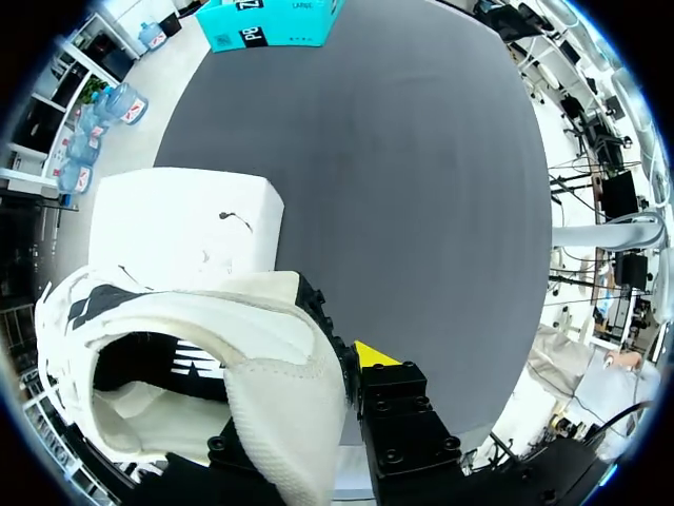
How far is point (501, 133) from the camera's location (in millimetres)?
367

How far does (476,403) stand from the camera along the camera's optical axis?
0.393 m

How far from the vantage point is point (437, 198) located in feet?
1.181

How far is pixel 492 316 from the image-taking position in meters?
0.380

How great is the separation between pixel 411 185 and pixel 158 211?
38.1cm

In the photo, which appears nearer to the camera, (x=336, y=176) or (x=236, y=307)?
(x=236, y=307)

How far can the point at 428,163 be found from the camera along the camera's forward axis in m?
0.356

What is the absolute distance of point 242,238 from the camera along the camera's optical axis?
0.676 feet

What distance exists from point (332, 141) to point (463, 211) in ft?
0.895

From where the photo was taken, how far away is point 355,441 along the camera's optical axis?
371mm

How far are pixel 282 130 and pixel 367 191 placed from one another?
185 millimetres

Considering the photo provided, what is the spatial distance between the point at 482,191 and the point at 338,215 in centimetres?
30.4

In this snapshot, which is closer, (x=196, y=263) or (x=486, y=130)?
(x=196, y=263)

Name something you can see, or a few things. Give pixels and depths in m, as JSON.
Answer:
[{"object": "white shoebox", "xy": [184, 226], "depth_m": 0.200}]

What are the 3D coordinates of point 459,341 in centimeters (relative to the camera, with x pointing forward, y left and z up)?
(37.6, -25.1, -16.6)

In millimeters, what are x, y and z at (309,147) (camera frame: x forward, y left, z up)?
(341, 44, 188)

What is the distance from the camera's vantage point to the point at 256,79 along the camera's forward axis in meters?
0.326

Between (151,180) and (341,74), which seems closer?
(151,180)
